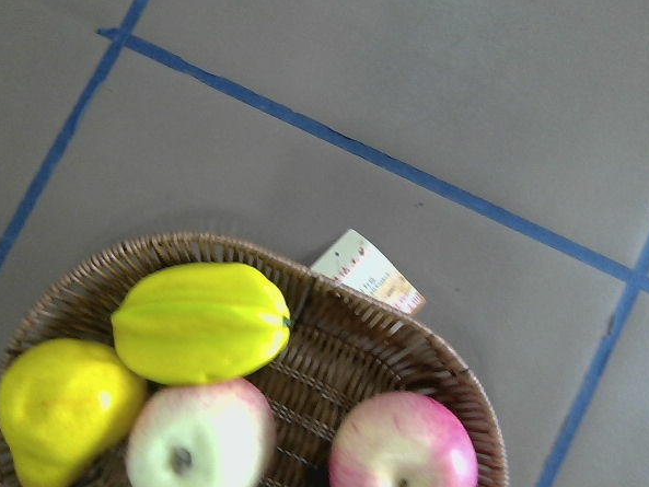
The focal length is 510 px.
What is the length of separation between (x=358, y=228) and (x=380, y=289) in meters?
0.04

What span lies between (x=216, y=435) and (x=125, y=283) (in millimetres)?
117

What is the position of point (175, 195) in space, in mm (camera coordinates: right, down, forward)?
(-103, -33, 351)

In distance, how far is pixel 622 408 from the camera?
0.34 m

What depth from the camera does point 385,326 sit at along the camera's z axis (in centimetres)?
31.1

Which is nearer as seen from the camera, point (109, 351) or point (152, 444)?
point (152, 444)

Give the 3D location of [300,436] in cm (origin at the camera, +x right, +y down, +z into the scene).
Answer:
(-1.6, 12.4, 32.7)

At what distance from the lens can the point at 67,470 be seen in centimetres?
27.4

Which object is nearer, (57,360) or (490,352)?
(57,360)

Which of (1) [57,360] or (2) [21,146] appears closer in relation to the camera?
(1) [57,360]

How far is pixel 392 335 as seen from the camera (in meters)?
0.31

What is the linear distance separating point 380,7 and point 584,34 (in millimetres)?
148

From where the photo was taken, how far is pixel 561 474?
0.34 m

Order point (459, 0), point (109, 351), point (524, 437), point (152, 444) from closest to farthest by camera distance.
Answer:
point (152, 444), point (109, 351), point (524, 437), point (459, 0)

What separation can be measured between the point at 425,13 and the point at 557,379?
0.891ft

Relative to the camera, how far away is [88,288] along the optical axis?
0.31m

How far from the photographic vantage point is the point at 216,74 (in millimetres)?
357

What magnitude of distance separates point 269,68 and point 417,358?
22.2 cm

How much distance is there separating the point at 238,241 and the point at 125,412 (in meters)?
0.11

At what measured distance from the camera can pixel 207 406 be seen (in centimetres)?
26.7

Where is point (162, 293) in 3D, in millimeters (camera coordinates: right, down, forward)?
(-89, 28, 279)

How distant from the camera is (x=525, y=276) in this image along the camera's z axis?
1.138 ft

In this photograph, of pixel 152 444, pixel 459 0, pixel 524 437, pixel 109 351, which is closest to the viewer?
pixel 152 444
